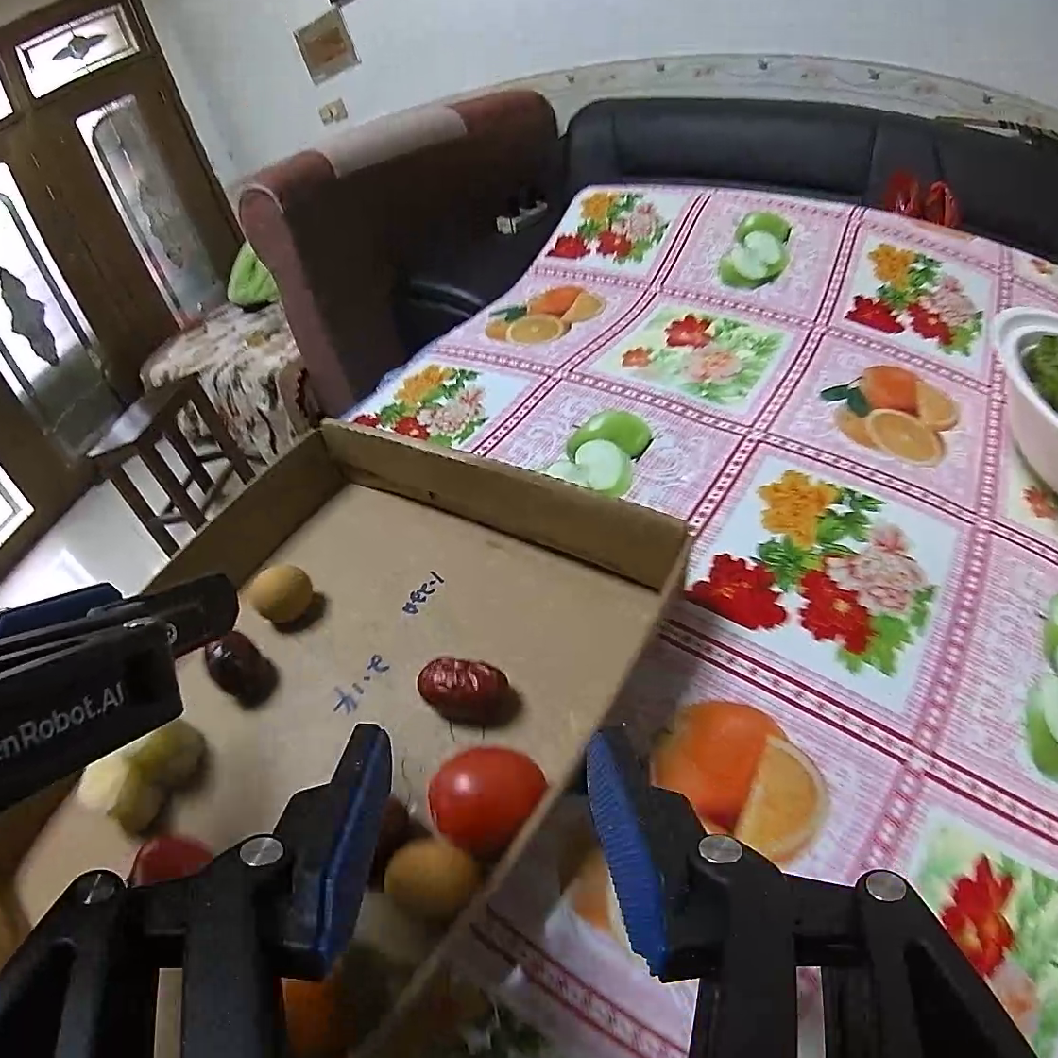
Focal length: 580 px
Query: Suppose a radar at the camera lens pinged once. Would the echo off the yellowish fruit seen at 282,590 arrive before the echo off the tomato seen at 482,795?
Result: No
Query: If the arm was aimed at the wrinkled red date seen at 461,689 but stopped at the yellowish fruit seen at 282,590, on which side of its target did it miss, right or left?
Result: Left
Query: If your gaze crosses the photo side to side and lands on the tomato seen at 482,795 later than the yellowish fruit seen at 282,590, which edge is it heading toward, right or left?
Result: Right
